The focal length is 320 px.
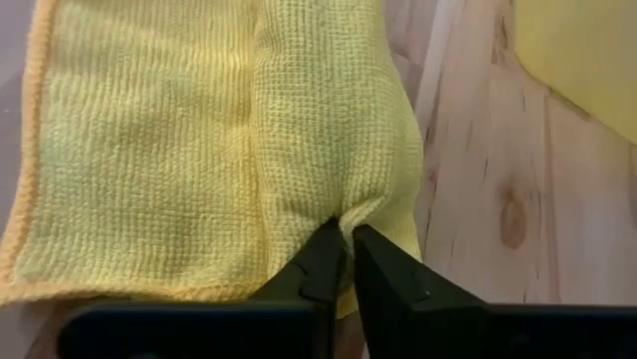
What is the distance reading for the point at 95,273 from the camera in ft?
0.289

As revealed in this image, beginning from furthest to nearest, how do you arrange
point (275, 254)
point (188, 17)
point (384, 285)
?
1. point (188, 17)
2. point (275, 254)
3. point (384, 285)

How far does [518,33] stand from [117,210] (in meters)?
0.211

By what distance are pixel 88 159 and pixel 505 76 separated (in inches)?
7.19

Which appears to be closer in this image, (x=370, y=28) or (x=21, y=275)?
(x=21, y=275)

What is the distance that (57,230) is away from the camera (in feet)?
0.288

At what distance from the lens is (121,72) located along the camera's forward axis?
105 millimetres

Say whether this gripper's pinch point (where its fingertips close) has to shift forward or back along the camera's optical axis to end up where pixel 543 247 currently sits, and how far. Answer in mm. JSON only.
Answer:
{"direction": "forward", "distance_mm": 26}

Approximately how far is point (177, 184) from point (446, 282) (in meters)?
0.082

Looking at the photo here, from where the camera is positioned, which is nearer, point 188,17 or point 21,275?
point 21,275

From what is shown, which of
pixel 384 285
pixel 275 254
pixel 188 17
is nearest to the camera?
pixel 384 285

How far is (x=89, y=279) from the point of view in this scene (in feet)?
0.286

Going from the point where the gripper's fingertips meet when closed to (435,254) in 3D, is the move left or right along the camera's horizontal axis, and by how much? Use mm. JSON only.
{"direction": "right", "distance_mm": 31}

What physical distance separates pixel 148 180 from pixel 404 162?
0.081 meters

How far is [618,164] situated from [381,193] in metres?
0.170

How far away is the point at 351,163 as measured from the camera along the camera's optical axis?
0.098 m

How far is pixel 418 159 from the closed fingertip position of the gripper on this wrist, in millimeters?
35

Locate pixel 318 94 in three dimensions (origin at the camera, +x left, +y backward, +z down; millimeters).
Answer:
(1, -100, -27)

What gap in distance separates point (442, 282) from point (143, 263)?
81mm

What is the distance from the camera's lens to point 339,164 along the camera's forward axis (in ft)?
0.320

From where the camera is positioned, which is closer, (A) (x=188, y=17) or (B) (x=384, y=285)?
(B) (x=384, y=285)

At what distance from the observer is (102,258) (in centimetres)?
9.0

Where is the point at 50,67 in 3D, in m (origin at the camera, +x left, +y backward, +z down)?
(0.083, -0.097, -0.035)

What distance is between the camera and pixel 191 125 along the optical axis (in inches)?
4.29

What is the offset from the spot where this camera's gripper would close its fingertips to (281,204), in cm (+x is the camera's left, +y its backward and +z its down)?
(2.2, 1.5, -1.2)

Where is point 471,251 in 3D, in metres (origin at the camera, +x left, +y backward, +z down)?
(-0.057, -0.121, 0.027)

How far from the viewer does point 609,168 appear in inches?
6.86
